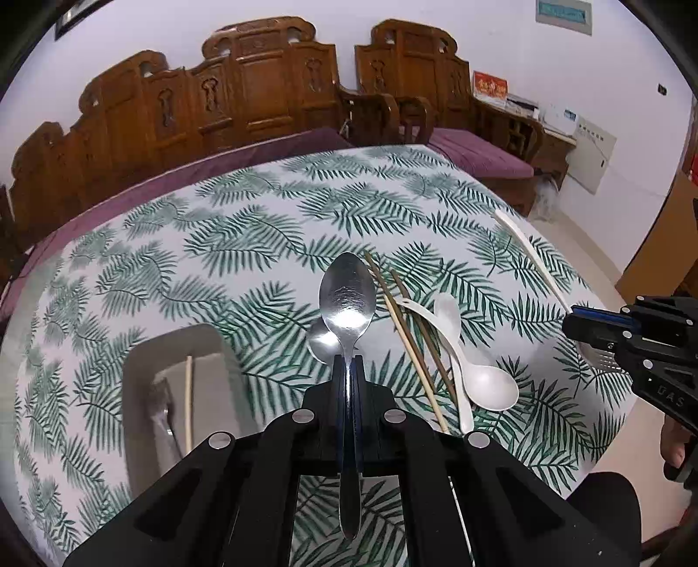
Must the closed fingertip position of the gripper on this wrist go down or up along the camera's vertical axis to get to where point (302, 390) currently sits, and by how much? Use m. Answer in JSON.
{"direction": "down", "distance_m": 0.055}

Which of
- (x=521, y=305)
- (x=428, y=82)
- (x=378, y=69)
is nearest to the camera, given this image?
(x=521, y=305)

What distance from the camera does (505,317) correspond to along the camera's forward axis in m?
0.299

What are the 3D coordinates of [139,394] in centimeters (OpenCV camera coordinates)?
(-21.6, 10.2, 20.1)

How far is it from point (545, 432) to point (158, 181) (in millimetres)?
1389

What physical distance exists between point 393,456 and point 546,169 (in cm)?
177.7

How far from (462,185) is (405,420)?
578 mm

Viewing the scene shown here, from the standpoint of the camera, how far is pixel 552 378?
24.1 centimetres

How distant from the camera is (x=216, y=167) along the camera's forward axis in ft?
2.888

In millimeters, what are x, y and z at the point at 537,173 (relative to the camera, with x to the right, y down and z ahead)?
(1128, -734, 1184)

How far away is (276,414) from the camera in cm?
22.9

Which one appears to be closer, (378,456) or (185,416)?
(378,456)

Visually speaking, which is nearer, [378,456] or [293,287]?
[378,456]

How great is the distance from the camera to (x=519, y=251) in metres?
0.382

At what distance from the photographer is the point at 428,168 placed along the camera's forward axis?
569 mm

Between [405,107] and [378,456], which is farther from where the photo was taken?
[405,107]

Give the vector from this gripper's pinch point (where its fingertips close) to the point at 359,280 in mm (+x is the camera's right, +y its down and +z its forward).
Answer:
(6, -43, 7)

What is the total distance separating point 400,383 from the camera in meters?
0.250

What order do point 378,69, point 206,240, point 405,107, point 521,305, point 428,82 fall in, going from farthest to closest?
point 428,82, point 378,69, point 405,107, point 206,240, point 521,305

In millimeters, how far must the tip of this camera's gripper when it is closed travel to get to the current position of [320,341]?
132

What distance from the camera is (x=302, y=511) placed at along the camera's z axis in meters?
0.171

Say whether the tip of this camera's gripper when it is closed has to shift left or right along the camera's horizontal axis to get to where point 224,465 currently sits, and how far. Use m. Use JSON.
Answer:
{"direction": "left", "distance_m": 0.033}

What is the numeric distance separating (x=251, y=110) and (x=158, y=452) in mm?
1281

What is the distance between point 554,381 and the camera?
0.238 meters

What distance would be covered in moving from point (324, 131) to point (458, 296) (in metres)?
1.099

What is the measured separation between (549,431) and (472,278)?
0.740 ft

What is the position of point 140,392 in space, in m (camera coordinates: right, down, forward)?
(-0.218, 0.100, 0.205)
